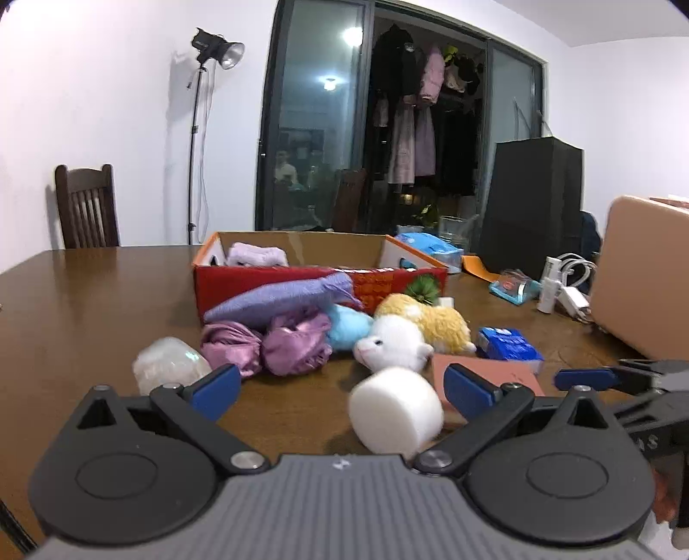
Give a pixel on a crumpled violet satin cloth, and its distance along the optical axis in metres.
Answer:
[276, 344], 0.271 metres

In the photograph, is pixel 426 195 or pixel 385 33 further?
pixel 426 195

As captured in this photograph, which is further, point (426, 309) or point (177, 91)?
point (177, 91)

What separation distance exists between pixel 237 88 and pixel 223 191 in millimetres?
663

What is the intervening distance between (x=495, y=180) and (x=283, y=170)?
1584mm

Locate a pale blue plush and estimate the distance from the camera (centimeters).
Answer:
(346, 323), 32.1 centimeters

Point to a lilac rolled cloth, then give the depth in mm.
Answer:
(257, 254), 529 mm

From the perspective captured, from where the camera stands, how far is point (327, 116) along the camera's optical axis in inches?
76.18

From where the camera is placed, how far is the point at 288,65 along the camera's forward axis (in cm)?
173.0

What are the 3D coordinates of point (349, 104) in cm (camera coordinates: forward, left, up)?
(192.8, -4.2, 124.0)

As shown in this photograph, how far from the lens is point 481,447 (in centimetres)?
6.4

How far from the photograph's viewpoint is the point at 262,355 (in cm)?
27.7

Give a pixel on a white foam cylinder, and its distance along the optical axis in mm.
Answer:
(394, 409), 181 mm

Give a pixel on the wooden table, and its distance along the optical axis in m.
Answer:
(85, 302), 0.367 m

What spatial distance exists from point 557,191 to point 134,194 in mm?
1640

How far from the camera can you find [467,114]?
3.001 m

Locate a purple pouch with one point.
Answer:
(279, 299)

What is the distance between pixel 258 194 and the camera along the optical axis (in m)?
1.945

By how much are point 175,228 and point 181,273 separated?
154.3 cm

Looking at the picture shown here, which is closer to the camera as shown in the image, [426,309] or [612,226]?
[426,309]

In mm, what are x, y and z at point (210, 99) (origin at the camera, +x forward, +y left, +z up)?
(1588, 797, 1134)

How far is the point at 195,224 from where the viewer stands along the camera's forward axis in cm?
180.2

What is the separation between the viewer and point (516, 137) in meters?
2.202
